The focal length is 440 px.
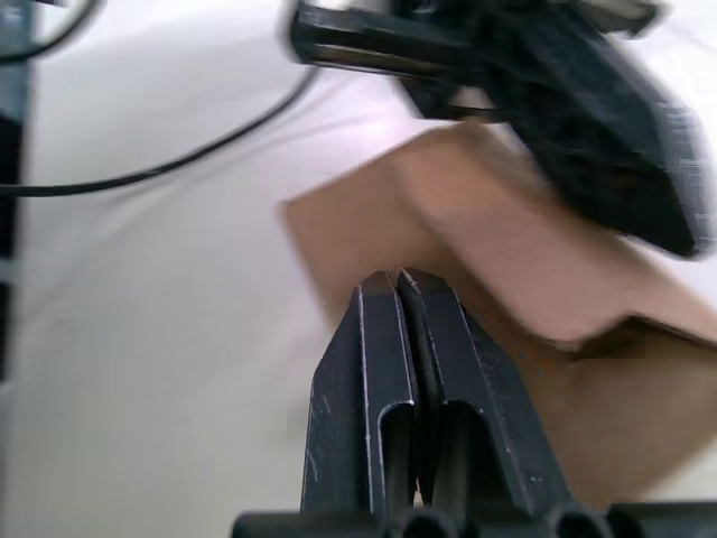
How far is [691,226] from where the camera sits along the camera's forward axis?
8.5 cm

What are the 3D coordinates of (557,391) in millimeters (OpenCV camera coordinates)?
(40, 26, 88)

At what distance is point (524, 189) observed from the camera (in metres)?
0.105

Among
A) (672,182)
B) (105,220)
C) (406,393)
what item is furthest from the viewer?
(105,220)

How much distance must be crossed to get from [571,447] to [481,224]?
0.161ft

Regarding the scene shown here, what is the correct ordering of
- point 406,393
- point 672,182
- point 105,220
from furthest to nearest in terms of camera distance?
1. point 105,220
2. point 672,182
3. point 406,393

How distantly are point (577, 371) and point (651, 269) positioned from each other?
0.097 feet

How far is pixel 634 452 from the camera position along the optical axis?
0.079m

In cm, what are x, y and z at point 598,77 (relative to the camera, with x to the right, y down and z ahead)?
(5.0, -3.9, 9.1)

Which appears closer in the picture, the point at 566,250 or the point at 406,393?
the point at 406,393

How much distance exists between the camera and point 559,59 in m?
0.094

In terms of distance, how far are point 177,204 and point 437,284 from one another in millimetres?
166

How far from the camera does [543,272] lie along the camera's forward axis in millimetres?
90

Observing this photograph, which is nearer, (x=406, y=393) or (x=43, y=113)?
(x=406, y=393)

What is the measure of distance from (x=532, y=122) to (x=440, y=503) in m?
0.084

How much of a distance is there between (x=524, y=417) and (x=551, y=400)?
0.032 meters

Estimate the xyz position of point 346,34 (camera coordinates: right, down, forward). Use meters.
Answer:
(-0.003, -0.054, 0.101)

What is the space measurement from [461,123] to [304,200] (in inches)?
1.96

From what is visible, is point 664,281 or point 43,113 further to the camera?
point 43,113

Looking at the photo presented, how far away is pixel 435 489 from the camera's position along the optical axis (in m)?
0.065

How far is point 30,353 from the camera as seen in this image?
18.0cm

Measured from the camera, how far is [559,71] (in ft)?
0.307

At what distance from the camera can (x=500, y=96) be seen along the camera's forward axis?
0.111m
